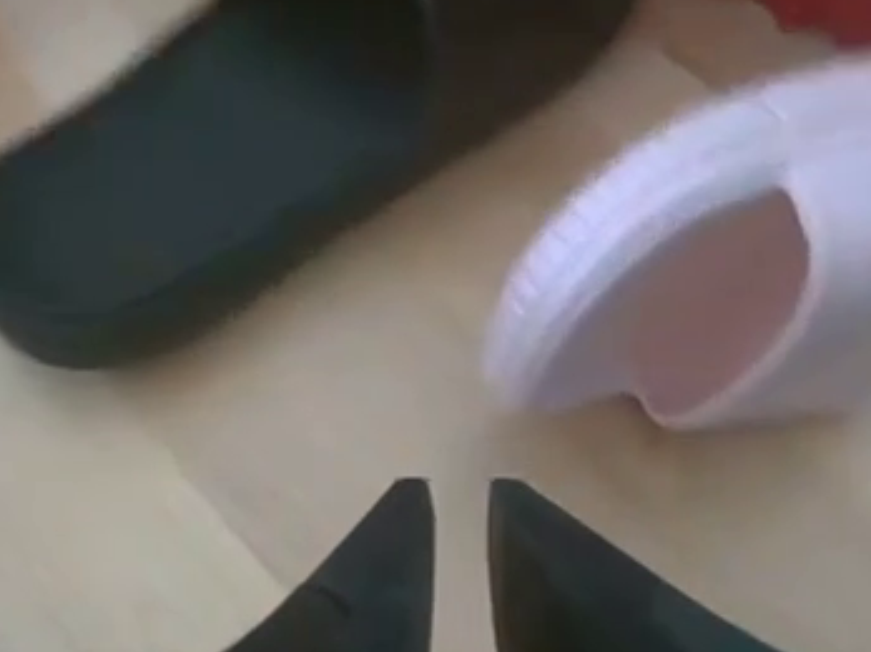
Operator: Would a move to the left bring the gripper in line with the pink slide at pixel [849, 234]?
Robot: No
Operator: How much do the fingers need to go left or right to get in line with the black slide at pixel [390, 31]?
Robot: Left: 1.2 centimetres
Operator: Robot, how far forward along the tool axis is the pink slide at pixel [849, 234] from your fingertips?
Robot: Approximately 6.3 centimetres
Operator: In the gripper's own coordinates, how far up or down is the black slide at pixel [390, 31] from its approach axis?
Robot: Up: 6.6 centimetres
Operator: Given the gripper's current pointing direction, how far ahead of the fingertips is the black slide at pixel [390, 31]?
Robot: Approximately 19.0 centimetres
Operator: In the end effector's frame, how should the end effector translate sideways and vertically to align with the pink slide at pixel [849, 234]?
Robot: Right: 7.9 centimetres / up: 2.5 centimetres
